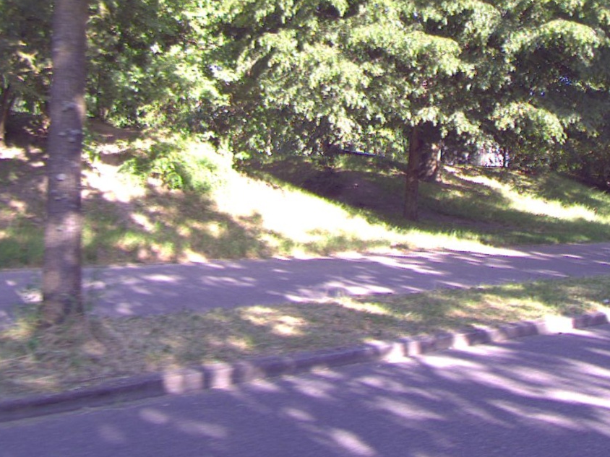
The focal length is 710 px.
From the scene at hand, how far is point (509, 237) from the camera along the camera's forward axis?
669 inches

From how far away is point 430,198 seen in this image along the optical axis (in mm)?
22325

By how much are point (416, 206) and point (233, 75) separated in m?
8.10

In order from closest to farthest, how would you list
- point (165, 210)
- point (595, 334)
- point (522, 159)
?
point (595, 334), point (165, 210), point (522, 159)

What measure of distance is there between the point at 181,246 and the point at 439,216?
9.50m

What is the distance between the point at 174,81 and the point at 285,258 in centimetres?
484

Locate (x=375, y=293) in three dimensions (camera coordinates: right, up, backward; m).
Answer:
(0.89, -0.79, -9.10)

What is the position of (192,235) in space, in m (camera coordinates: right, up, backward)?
(-1.99, -0.12, -12.57)

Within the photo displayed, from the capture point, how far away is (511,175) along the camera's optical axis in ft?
94.1

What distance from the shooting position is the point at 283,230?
1391cm

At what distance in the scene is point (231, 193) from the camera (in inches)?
574

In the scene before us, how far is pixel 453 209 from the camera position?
21.2 metres

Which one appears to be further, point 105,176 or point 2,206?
point 105,176

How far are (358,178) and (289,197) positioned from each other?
8835mm

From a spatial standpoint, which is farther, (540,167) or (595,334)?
(540,167)

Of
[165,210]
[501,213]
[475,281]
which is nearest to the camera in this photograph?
[475,281]

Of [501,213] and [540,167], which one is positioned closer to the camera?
[501,213]

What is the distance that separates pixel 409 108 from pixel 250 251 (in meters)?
4.67

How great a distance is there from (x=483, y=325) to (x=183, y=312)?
3147 mm

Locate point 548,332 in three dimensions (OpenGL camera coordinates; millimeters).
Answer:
(2637, -1080, -7827)

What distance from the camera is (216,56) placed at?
1504 centimetres

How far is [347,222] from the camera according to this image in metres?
15.5

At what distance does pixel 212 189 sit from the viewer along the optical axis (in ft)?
46.8
